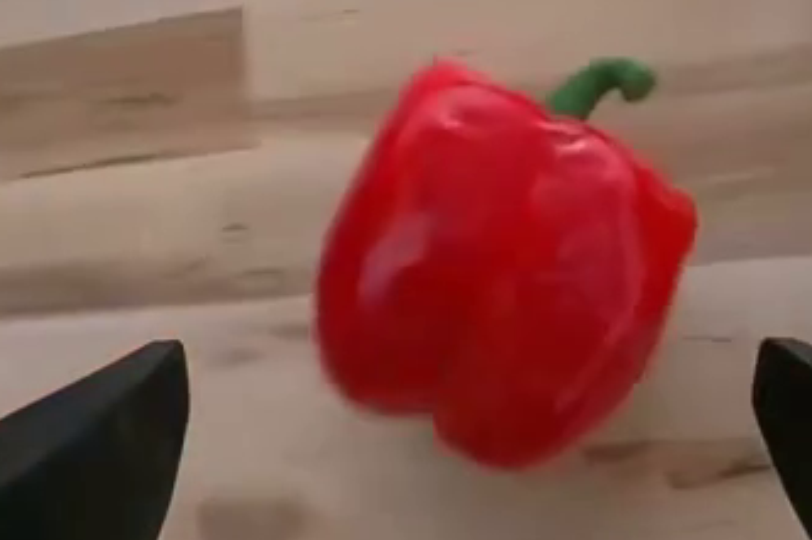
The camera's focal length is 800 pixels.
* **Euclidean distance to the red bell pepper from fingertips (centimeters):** 5.4
